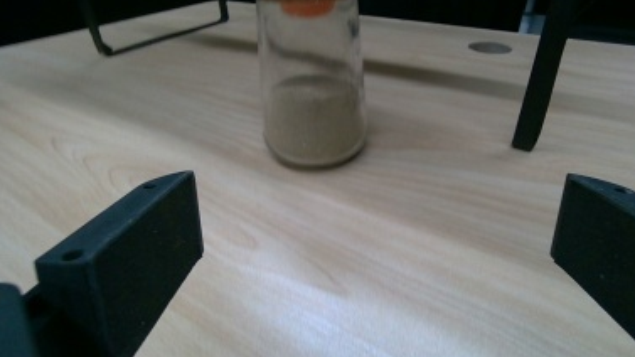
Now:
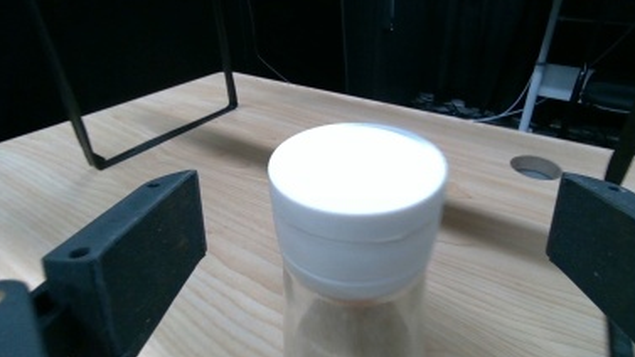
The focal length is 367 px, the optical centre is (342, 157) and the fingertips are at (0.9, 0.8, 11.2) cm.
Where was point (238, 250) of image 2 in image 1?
[230, 92]
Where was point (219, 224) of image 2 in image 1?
[213, 80]
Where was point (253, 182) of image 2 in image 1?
[243, 60]
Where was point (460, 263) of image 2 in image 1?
[410, 94]
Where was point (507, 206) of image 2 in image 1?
[460, 68]
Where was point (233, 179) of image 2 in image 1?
[225, 59]
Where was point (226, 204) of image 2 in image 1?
[220, 71]
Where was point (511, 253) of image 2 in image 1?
[455, 89]
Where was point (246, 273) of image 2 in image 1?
[237, 102]
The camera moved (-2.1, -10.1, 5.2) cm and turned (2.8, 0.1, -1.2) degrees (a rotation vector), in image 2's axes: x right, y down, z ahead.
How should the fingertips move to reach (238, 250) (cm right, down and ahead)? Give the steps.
Match in image 1: (230, 92)
Lens distortion: small
Without the rotation = (230, 92) rotated by (-2.8, -0.1, 1.2) degrees = (231, 108)
Disparity in y = 108 - 250 = -142 px
Pixels from centre = 108 - 157 = -49 px
Depth = (focal length × move down - pixels from centre × move ahead) / disparity = (367 × (-10.1) - (-49) × 5.2) / (-142) = (-3706.7 - (-254.8)) / (-142) = -3451.9 / (-142) = 24.3 cm
Right of the camera = (x - centre x) × depth / focal length = (238 - 342) × 24.3 / 367 = -6.9 cm
Down from the camera = (y - centre y) × depth / focal length = (250 - 157) × 24.3 / 367 = 6.2 cm
Offset = (right, down, depth) - fingertips = (-6.9, 6.2, 24.3) - (0.9, 0.8, 11.2) = (-7.8, 5.4, 13.1) cm
Between the fingers? no
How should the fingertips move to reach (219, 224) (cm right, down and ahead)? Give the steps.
Match in image 1: (213, 80)
Lens distortion: small
Without the rotation = (213, 80) rotated by (-2.8, -0.1, 1.2) degrees = (215, 96)
Disparity in y = 96 - 224 = -128 px
Pixels from centre = 96 - 157 = -61 px
Depth = (focal length × move down - pixels from centre × move ahead) / disparity = (367 × (-10.1) - (-61) × 5.2) / (-128) = (-3706.7 - (-317.2)) / (-128) = -3389.5 / (-128) = 26.5 cm
Right of the camera = (x - centre x) × depth / focal length = (219 - 342) × 26.5 / 367 = -8.9 cm
Down from the camera = (y - centre y) × depth / focal length = (224 - 157) × 26.5 / 367 = 4.8 cm
Offset = (right, down, depth) - fingertips = (-8.9, 4.8, 26.5) - (0.9, 0.8, 11.2) = (-9.8, 4.0, 15.3) cm
Between the fingers? no
